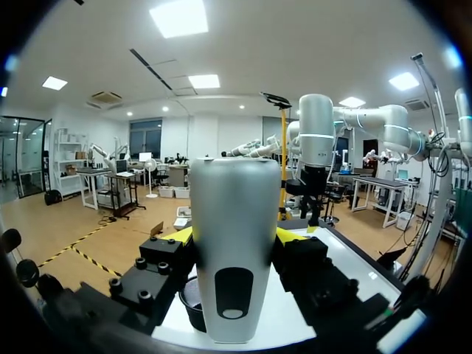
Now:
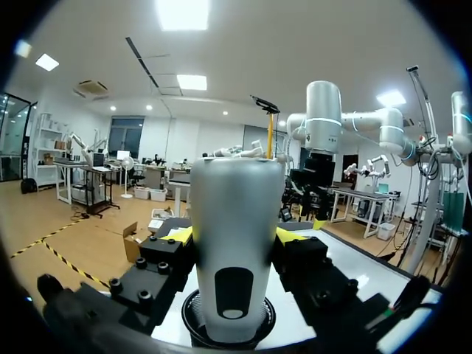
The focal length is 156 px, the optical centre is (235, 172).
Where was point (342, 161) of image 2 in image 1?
[362, 147]
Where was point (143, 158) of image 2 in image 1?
[165, 157]
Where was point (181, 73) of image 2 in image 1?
[191, 74]
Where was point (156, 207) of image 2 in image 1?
[181, 205]
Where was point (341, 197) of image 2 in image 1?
[363, 184]
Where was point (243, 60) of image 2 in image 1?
[251, 56]
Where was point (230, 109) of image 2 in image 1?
[246, 103]
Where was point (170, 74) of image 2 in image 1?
[181, 76]
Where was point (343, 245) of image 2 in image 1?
[343, 245]
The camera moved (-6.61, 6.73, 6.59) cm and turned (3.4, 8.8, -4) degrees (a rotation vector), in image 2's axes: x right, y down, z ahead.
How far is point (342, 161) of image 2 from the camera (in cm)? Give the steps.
In image 1: (362, 147)
Lens distortion: too large to triangulate
Estimated depth ≈ 538.7 cm
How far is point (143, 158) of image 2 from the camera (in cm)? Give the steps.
In image 1: (165, 157)
Lens distortion: too large to triangulate
Estimated depth ≈ 466.6 cm
